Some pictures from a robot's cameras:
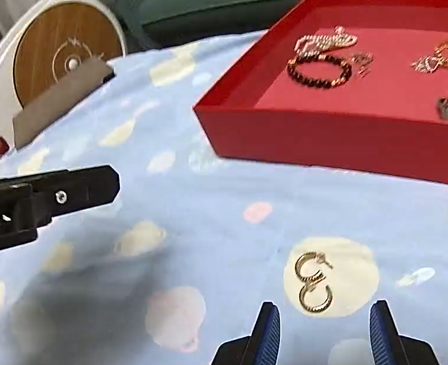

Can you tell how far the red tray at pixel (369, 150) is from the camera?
0.205m, roughly.
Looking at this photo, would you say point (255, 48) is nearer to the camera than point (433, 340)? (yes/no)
no
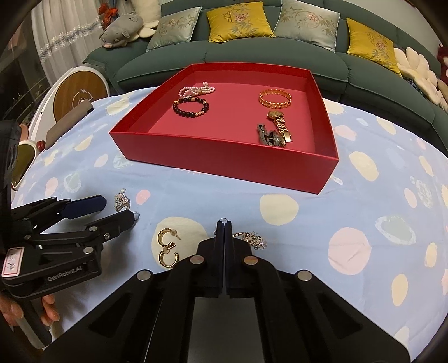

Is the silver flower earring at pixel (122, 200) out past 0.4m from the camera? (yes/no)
no
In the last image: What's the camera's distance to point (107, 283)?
0.113m from the camera.
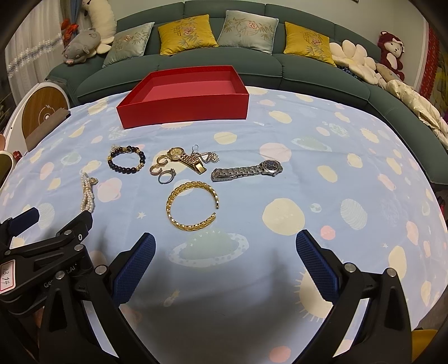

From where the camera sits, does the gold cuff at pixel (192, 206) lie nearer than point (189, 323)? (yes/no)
no
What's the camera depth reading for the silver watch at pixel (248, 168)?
Around 0.217m.
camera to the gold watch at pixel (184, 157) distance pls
I'd say 0.228m.
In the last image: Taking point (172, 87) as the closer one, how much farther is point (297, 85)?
My estimate is 0.392m.
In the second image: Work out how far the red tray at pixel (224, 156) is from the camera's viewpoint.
Close to 0.147m.
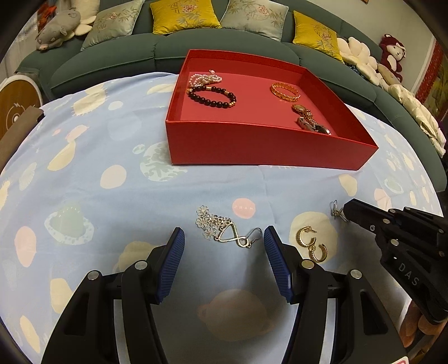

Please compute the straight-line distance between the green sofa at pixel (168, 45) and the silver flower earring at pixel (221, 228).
roughly 0.835m
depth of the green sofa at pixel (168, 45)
That's 0.552m.
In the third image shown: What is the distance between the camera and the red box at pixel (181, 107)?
Close to 0.269m.
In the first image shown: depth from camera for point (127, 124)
About 0.377m.
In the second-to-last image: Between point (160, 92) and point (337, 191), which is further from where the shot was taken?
My answer is point (160, 92).
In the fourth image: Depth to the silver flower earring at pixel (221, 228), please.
That's 0.130m.
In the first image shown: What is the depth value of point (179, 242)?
Roughly 0.245m.
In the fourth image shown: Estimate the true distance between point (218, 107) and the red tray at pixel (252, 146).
About 0.105m.
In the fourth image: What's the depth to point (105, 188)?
The depth is 0.133m.
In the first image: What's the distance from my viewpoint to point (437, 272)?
0.156m from the camera.
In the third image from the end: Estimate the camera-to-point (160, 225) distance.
I'd say 0.148m.
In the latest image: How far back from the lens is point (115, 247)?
Estimated at 0.109m.
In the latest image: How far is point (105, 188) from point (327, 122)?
The distance is about 0.323m.
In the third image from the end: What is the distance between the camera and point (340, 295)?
Close to 0.091m.
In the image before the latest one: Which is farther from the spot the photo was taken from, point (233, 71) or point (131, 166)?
The farther one is point (233, 71).
